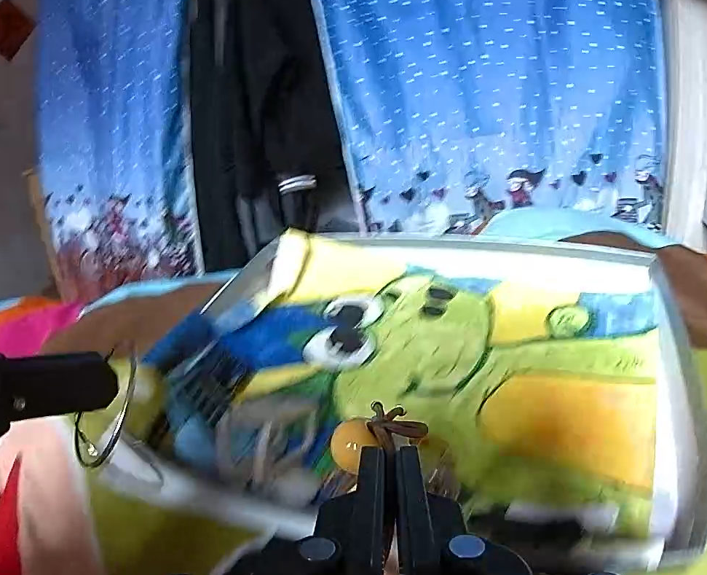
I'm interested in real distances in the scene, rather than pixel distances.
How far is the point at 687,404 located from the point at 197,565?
0.300 metres

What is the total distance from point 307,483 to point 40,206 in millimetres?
1803

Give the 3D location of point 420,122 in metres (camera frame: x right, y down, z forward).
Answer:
(0.127, -0.331, 0.841)

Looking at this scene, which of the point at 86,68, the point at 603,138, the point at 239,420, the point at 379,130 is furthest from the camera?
the point at 86,68

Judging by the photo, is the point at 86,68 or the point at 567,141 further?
the point at 86,68

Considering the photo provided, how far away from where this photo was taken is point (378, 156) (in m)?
0.870

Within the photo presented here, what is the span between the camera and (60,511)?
0.254 m

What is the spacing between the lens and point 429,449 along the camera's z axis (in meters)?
0.240

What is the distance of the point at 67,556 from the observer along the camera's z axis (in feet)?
0.763

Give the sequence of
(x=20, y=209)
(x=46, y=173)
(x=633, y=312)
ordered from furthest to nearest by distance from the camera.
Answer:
(x=20, y=209)
(x=46, y=173)
(x=633, y=312)

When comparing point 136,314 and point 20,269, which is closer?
point 136,314

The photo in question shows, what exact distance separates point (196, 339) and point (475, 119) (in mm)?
697

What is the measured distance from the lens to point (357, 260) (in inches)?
15.76

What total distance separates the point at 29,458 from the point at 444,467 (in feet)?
1.110

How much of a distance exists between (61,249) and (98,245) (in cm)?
15.1

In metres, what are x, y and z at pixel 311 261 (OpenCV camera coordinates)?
(-0.039, -0.024, 0.409)

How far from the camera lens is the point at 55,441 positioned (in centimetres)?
29.4

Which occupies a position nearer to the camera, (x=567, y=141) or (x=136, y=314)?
(x=136, y=314)

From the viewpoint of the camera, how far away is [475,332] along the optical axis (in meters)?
0.313

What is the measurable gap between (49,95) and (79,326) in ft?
3.423

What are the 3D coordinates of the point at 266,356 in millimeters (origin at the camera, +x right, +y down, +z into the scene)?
(-68, 52, 339)

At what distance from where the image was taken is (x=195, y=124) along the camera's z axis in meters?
0.968

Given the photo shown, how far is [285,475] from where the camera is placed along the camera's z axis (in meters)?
0.223
